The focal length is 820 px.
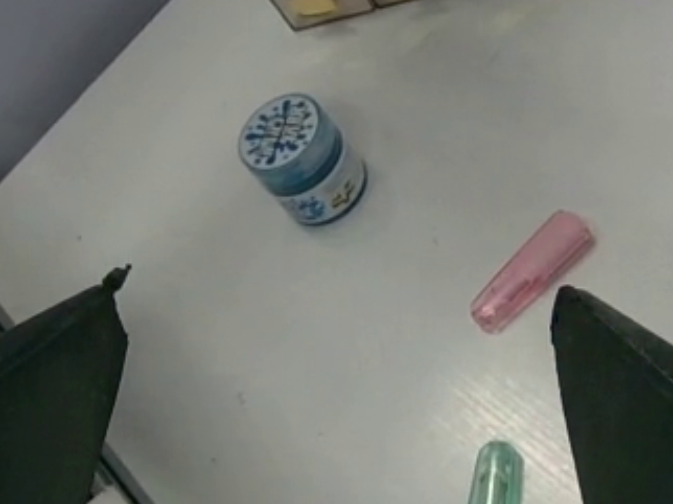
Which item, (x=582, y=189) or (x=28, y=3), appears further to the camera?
(x=28, y=3)

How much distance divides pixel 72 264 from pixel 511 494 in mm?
411

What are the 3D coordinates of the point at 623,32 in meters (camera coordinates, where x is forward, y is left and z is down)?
(0.538, -0.194, -0.148)

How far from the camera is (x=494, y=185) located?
0.525 metres

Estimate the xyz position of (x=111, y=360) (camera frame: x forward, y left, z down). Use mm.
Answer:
(146, 39, 19)

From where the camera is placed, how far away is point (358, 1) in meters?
0.651

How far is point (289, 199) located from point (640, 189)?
0.223m

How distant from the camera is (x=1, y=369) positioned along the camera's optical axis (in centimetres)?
10.4

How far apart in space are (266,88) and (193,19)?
0.154 metres

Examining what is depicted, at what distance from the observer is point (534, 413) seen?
0.442 metres

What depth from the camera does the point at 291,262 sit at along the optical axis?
57.1 centimetres

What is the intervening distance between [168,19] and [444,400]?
0.503 meters

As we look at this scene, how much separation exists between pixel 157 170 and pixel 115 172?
47 millimetres

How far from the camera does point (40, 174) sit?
2.488 ft

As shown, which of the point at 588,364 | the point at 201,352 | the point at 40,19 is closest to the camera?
the point at 588,364

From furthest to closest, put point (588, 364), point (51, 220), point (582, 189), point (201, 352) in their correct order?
point (51, 220) > point (201, 352) > point (582, 189) > point (588, 364)

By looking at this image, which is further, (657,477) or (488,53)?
(488,53)

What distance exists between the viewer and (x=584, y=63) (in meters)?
0.540

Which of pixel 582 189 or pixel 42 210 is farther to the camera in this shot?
pixel 42 210

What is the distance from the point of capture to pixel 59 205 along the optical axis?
724 millimetres

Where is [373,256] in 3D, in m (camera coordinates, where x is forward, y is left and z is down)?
(0.542, -0.024, 0.002)

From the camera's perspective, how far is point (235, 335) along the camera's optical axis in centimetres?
56.2

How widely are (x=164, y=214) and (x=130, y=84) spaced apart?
177 millimetres
